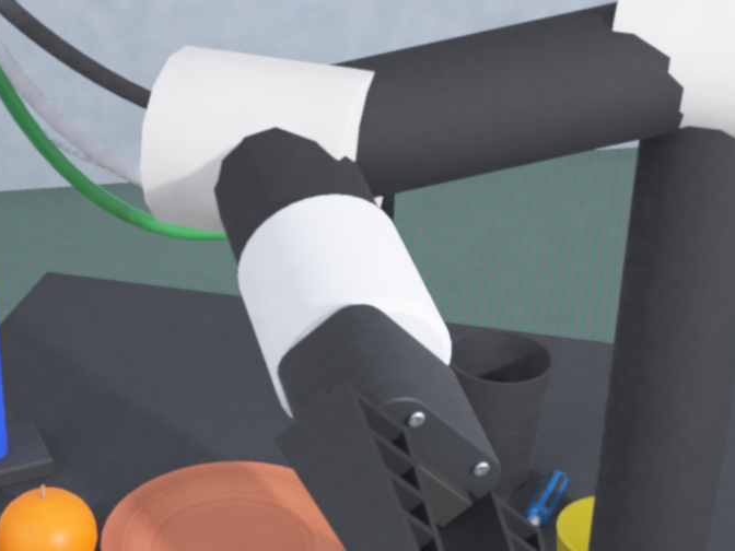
<question>Work out how far point x=562, y=530 is from the camera's viewpoint. In millimeters, please. Tell me briefly.</question>
<answer>The camera is 861 millimetres from point x=562, y=530.</answer>
<question>Work out how far point x=160, y=527 is from the camera's viewpoint. In millimeters, please. Tell me briefly.</question>
<answer>The camera is 1007 millimetres from point x=160, y=527.</answer>
<question>Work out how far point x=235, y=170 is from the camera's viewpoint. In millimeters, please. Tell me briefly.</question>
<answer>The camera is 530 millimetres from point x=235, y=170.</answer>
<question>Work out how far point x=184, y=519 is from the camera's viewpoint. In millimeters, please. Tell me briefly.</question>
<answer>The camera is 1019 millimetres from point x=184, y=519.</answer>
